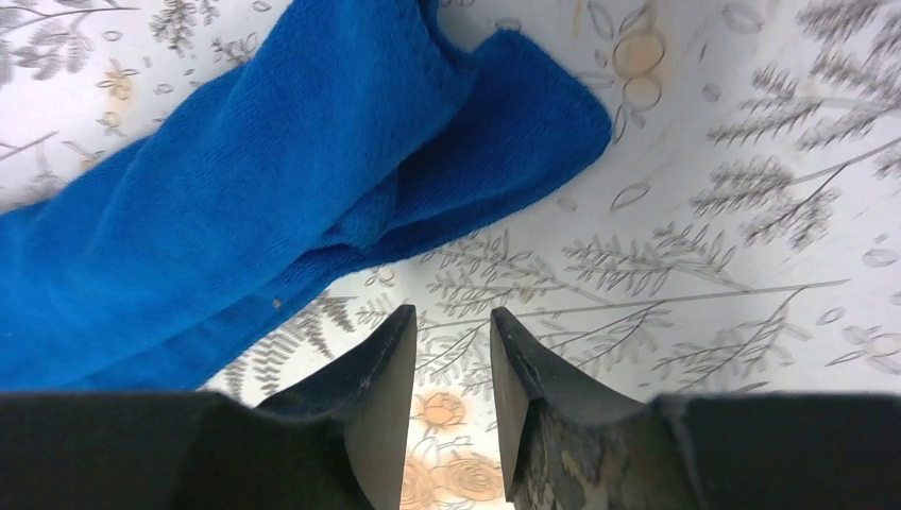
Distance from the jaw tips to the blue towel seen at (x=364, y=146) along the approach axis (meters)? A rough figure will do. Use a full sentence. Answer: In the pointing direction, the distance still to close between the jaws and the blue towel seen at (x=364, y=146) is 0.02 meters.
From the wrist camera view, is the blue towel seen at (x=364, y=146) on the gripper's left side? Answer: Yes.
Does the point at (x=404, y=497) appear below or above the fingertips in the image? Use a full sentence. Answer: The point at (x=404, y=497) appears below the fingertips in the image.
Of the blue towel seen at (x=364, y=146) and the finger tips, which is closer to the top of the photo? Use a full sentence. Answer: The blue towel seen at (x=364, y=146) is nearer the top of the photo than the finger tips.
